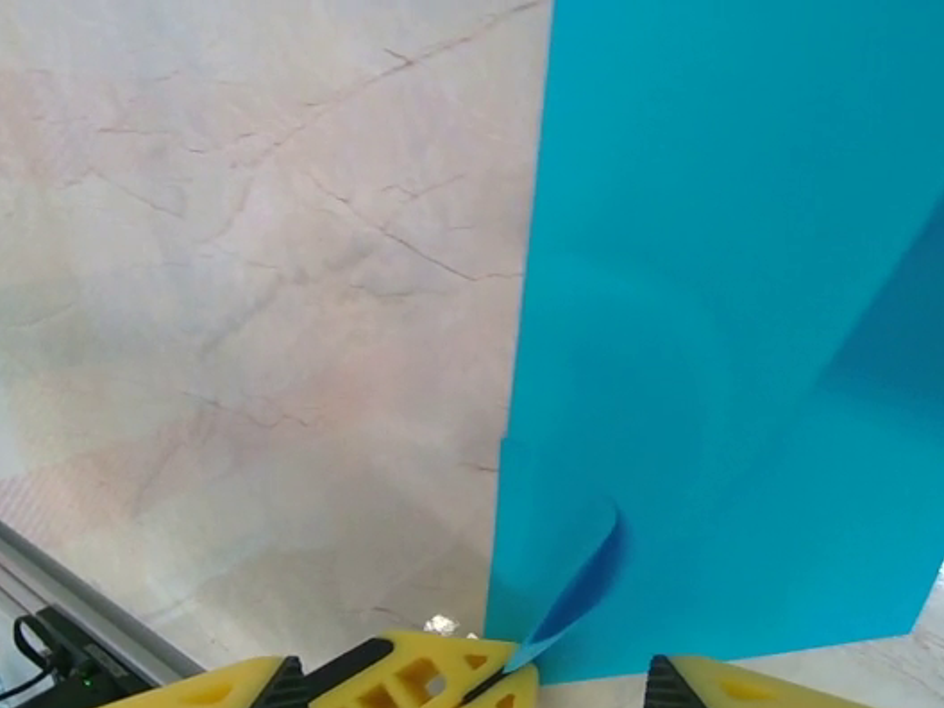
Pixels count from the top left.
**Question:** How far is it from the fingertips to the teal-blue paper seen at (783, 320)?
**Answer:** roughly 8.5 centimeters

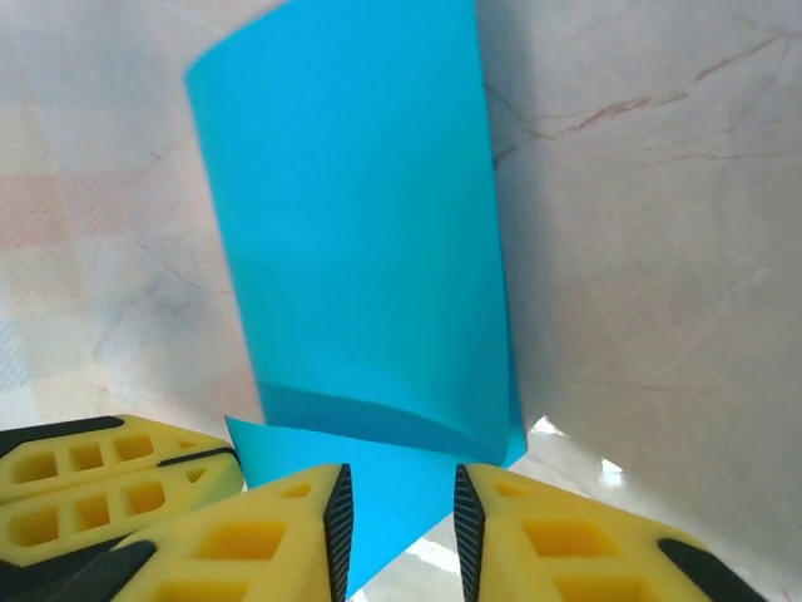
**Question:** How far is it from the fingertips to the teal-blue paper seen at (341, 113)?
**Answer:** roughly 8.2 centimeters

